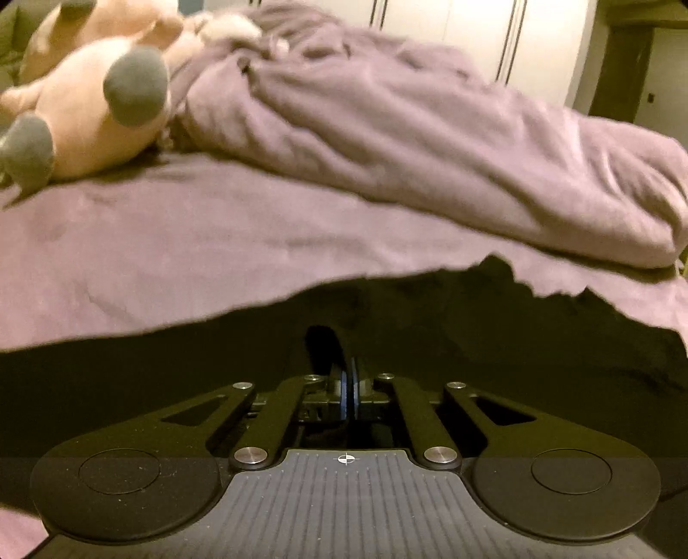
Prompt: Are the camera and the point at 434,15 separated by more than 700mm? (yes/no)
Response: yes

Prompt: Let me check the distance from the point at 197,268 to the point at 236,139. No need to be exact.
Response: distance from the point at 197,268 to the point at 236,139 is roughly 244mm

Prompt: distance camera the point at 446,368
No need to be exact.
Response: The camera sees the point at 446,368 at a depth of 186mm.

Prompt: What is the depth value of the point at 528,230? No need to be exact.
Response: From the viewpoint of this photo, the point at 528,230 is 338mm away.

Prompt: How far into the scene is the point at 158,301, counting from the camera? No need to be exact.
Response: The point at 158,301 appears at a camera distance of 206mm.

